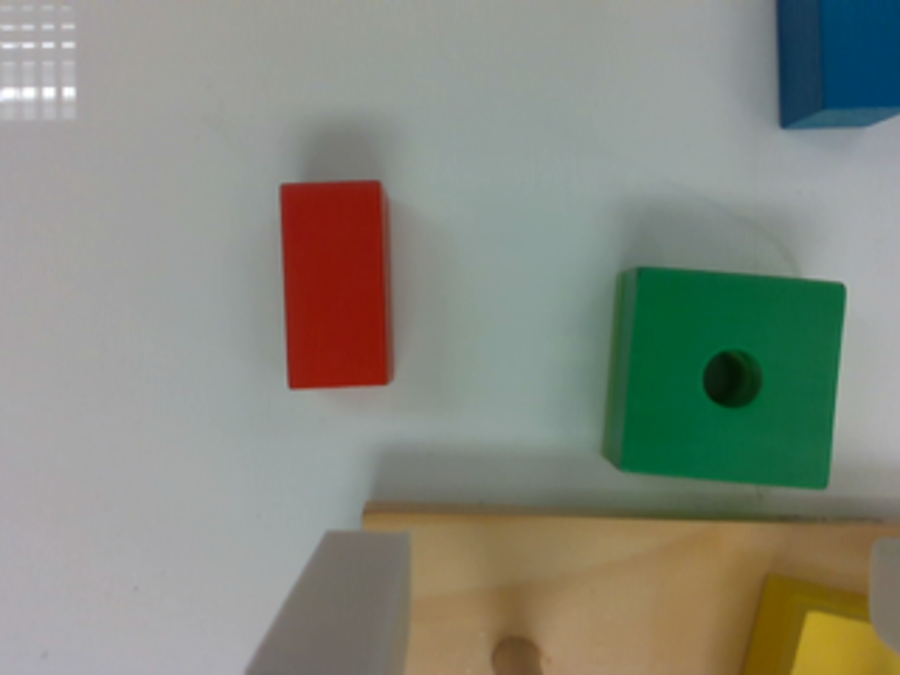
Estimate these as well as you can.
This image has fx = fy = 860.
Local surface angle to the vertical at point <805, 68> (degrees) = 3
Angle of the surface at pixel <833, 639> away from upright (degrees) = 80
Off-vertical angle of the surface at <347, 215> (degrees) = 89
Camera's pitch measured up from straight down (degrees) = 1
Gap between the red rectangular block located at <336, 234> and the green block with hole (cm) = 6.6
